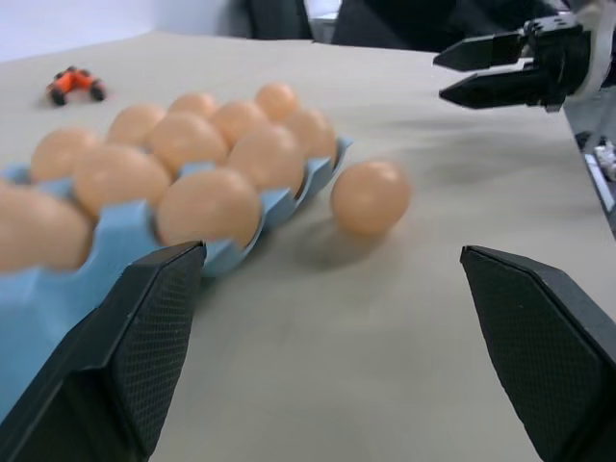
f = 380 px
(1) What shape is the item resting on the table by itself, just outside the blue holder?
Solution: It is rounded, like a ball or an egg.
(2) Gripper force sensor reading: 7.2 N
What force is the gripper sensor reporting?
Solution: 7.2 N
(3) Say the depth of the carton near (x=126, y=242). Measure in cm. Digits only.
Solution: 16.3
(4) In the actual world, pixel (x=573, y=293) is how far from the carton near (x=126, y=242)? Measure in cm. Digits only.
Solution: 15.8
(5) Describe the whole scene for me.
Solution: A pale table holds a blue tray filled with rows of light brown, egg-like objects, with one more lying loose beside it. The dark jaws of a gripper frame the view, and another dark gripper reaches in from the upper right. A small orange and black object sits blurred in the background.
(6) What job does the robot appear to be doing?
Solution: Handling eggs, probably packing or unpacking them
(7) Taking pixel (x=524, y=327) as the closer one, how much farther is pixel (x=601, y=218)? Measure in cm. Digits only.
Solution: 18.3
